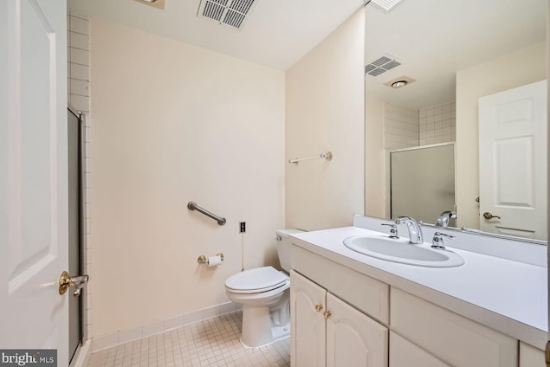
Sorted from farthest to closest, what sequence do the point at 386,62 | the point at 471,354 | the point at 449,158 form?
the point at 386,62 → the point at 449,158 → the point at 471,354

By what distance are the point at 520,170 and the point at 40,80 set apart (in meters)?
1.63

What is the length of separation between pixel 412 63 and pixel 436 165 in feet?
2.09

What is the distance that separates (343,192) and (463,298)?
110 centimetres

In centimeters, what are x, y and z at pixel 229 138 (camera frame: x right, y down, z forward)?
(-41, -41, 201)

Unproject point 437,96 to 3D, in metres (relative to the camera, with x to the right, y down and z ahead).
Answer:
(0.85, -0.46, 1.16)

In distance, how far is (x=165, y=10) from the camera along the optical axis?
59.5 inches

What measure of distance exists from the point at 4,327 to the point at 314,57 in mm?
2195

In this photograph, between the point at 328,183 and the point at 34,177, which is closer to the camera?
the point at 34,177

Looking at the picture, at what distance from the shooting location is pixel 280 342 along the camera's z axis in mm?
1628

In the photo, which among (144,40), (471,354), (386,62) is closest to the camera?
(471,354)

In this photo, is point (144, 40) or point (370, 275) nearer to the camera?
point (370, 275)

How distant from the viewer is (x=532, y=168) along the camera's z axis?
0.85m

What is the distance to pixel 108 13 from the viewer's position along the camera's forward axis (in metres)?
1.52

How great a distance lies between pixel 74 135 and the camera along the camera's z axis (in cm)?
138

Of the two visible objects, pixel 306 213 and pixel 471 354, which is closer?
pixel 471 354

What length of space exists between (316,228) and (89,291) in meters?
1.72

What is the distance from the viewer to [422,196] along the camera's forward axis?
127 centimetres

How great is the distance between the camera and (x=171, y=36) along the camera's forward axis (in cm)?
177

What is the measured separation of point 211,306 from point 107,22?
7.68ft

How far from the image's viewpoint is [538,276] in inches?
28.6

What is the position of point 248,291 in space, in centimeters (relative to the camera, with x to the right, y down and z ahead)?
(-18, 73, 150)

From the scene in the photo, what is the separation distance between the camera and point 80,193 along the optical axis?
1.48 metres
